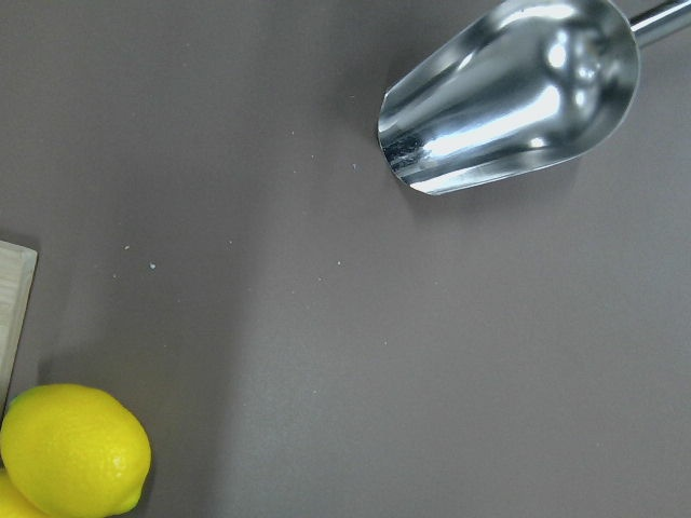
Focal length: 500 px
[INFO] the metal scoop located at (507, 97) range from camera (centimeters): 30.2
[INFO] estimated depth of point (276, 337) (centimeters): 32.9
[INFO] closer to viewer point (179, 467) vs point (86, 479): point (86, 479)
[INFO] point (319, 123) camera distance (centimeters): 31.8
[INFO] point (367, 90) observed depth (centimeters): 31.8
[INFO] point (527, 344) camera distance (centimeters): 33.8
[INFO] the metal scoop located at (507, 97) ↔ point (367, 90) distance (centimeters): 8.6
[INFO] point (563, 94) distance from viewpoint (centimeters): 29.9
